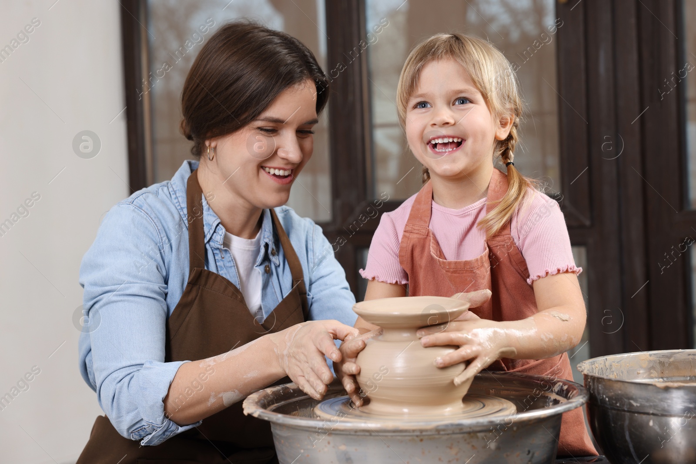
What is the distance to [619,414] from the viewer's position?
997mm

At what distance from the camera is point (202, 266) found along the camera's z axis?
4.99ft

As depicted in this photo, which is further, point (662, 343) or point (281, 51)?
point (662, 343)

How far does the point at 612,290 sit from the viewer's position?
2.62 metres

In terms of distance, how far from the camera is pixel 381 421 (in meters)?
1.01

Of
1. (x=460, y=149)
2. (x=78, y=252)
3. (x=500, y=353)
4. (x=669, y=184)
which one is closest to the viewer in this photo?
(x=500, y=353)

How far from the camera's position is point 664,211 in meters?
2.55

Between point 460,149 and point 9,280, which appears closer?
point 460,149

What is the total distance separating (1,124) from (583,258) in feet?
8.38

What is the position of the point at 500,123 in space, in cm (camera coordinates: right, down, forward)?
(35, -25, 146)

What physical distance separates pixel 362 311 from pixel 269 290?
0.68m

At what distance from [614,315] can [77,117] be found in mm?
2623

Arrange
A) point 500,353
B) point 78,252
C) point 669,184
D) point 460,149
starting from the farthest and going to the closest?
point 78,252 → point 669,184 → point 460,149 → point 500,353

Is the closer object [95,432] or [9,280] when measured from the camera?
[95,432]

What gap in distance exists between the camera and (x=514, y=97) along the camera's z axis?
58.1 inches

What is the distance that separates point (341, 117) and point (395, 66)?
13.7 inches

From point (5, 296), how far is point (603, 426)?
250cm

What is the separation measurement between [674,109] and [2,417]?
9.91 ft

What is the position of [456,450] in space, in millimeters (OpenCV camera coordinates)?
(148, 298, 869)

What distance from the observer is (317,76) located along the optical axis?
1.67 meters

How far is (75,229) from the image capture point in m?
3.04

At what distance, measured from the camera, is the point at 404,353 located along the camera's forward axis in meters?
1.01

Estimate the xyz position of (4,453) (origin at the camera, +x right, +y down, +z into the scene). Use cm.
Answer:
(-144, 93, 267)
